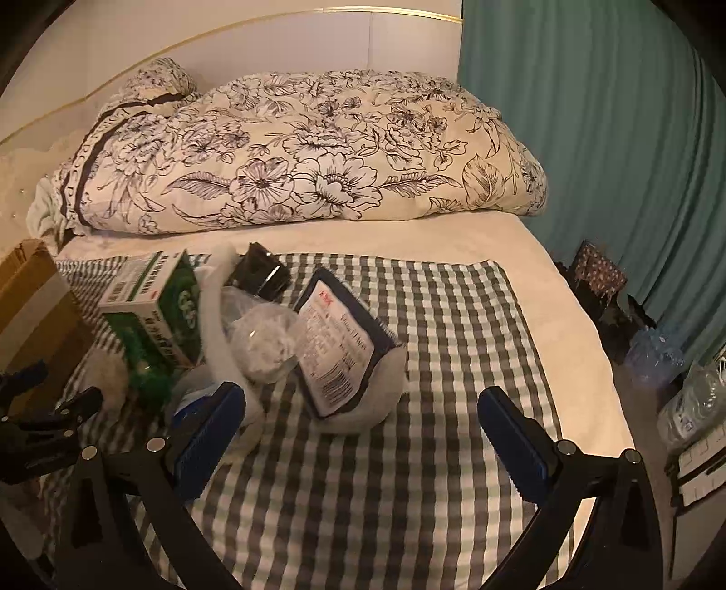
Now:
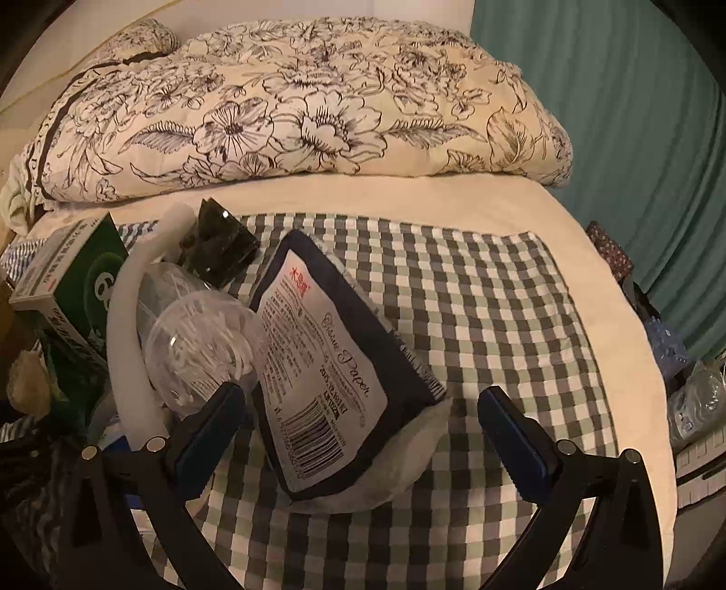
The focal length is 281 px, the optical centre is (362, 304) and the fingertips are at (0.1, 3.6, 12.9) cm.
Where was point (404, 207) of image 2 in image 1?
[395, 246]
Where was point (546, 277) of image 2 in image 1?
[498, 292]
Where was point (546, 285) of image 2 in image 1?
[497, 298]
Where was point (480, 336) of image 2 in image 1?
[444, 333]
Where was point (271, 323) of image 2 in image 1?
[307, 325]
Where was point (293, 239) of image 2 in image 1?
[321, 273]
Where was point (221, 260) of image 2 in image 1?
[266, 286]
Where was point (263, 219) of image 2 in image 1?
[291, 257]
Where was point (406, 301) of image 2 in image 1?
[393, 312]
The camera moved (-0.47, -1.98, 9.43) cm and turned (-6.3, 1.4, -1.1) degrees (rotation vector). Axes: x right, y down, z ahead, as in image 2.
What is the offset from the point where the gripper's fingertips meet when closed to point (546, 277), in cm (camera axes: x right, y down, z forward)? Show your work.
In image 1: (498, 292)
Lens distortion: too large to triangulate
Depth by eye ≈ 19.3 cm
Right of the camera ≈ 15.0 cm
Down from the camera ≈ -2.3 cm
From the fingertips = (right, down, depth) - fingertips = (15.0, -2.3, 19.3) - (0.1, 3.6, 12.9) = (14.9, -5.9, 6.4) cm
Would the fingertips close on that exact spot? no
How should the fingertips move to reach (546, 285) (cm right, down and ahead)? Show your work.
In image 1: (497, 298)
Lens distortion: too large to triangulate
Depth by eye ≈ 18.9 cm
Right of the camera ≈ 14.6 cm
Down from the camera ≈ -1.6 cm
From the fingertips = (right, down, depth) - fingertips = (14.6, -1.6, 18.9) - (0.1, 3.6, 12.9) = (14.5, -5.2, 6.0) cm
Would the fingertips close on that exact spot? no
